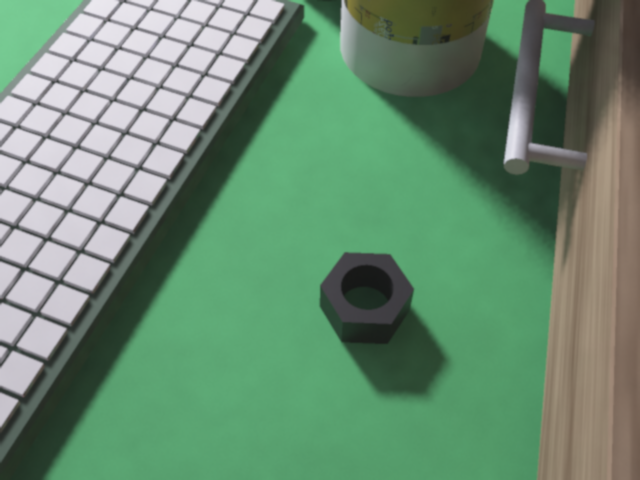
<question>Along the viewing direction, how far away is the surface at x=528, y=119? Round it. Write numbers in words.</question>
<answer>thirty-seven centimetres</answer>
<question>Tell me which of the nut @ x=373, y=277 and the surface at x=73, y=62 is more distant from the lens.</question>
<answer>the surface at x=73, y=62</answer>
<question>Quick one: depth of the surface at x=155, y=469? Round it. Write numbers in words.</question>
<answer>thirty-five centimetres</answer>
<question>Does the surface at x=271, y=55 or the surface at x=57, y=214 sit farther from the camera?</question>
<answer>the surface at x=271, y=55</answer>
